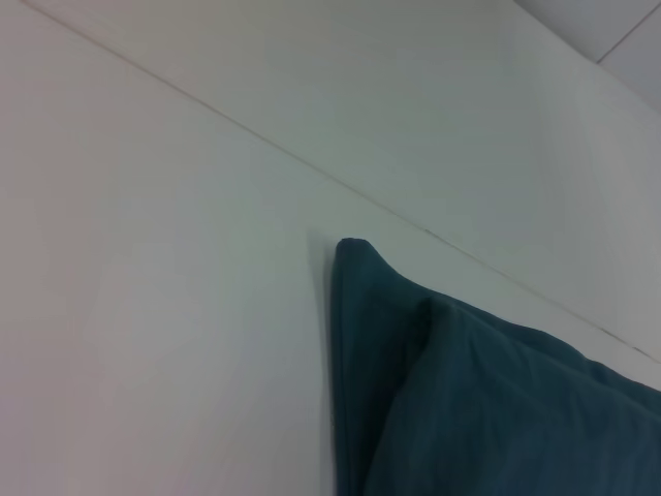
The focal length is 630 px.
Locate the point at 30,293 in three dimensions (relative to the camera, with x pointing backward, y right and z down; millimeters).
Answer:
(-184, -85, 12)

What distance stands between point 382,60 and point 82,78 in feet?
0.807

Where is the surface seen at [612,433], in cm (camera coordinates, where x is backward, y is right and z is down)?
(-30.7, 14.0, 8.8)

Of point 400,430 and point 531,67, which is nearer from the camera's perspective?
point 400,430

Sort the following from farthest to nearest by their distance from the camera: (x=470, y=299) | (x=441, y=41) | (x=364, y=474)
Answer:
(x=441, y=41), (x=470, y=299), (x=364, y=474)

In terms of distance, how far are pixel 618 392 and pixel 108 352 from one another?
26.8cm

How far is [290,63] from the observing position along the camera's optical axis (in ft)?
1.185

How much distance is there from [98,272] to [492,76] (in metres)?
0.458

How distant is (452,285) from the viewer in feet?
1.051

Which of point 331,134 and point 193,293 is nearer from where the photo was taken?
point 193,293

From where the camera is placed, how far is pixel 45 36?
0.253 meters

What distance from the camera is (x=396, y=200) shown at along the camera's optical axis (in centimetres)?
33.9

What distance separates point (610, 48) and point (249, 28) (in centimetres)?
68.4

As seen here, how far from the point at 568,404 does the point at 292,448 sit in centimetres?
15.8

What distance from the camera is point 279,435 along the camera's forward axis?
205 mm

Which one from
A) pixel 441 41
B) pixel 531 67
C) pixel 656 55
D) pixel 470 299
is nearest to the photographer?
pixel 470 299

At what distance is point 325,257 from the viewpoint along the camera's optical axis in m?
0.275

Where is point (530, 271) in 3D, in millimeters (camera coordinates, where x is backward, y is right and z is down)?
(-380, 124, 12)

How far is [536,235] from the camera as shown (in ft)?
1.370

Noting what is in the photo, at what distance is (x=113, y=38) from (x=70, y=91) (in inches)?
1.89

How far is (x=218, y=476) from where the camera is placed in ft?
0.603

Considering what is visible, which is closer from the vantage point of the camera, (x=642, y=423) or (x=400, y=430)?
(x=400, y=430)

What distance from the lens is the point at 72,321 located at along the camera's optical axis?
186 millimetres
